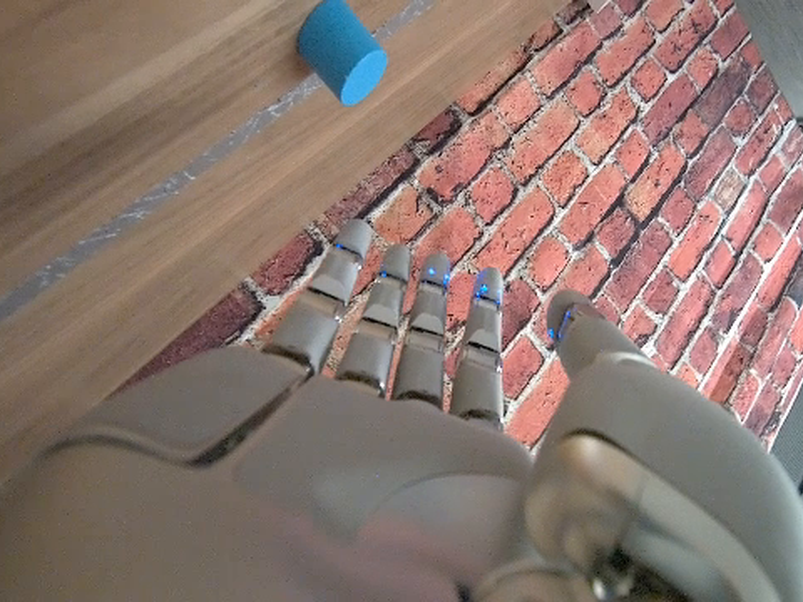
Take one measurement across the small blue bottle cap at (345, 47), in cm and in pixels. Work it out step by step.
Physical size ≈ 3.8 cm
Edge pixels: (314, 73), (367, 29)
Apparent size = √((367 - 314)² + (73 - 29)²) = 69 px
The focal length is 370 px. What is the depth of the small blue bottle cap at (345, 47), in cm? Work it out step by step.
Depth = focal length × physical size / apparent size = 370 × 3.8 / 69 = 20.4 cm
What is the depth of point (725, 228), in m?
0.75
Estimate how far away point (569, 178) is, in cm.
63.3
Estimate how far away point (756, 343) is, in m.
0.75
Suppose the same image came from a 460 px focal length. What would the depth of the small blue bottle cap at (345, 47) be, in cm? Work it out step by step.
Depth = focal length × physical size / apparent size = 460 × 3.8 / 69 = 25.3 cm
